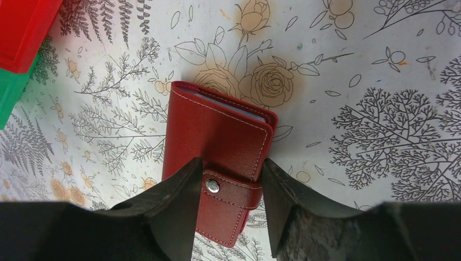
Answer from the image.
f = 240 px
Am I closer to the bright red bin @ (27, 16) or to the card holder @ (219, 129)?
The card holder
